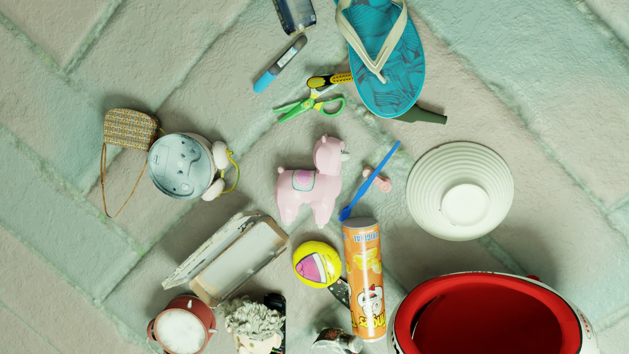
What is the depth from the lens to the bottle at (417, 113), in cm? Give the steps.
Edges: (393, 118), (447, 120)
Actual span across the line of sight ~ 8.7 cm
Apparent span = sqrt((447 - 393)**2 + (120 - 118)**2) = 54 px
Focal length ~ 450 px
Distance = focal length * actual span / apparent span = 450 * 8.7 / 54 = 72.5 cm
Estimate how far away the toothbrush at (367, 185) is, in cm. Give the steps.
Edges: (397, 141), (340, 221)
Actual span across the line of sight ~ 16.5 cm
Apparent span = sqrt((397 - 340)**2 + (221 - 141)**2) = 98 px
Distance = focal length * actual span / apparent span = 450 * 16.5 / 98 = 75.8 cm
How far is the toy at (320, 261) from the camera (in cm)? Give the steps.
Edges: (292, 264), (341, 264)
Actual span across the line of sight ~ 9.0 cm
Apparent span = 341 - 292 = 49 px
Distance = focal length * actual span / apparent span = 450 * 9.0 / 49 = 82.7 cm
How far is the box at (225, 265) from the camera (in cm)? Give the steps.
Edges: (163, 287), (288, 236)
Actual span across the line of sight ~ 24.6 cm
Apparent span = sqrt((288 - 163)**2 + (287 - 236)**2) = 135 px
Distance = focal length * actual span / apparent span = 450 * 24.6 / 135 = 82.0 cm
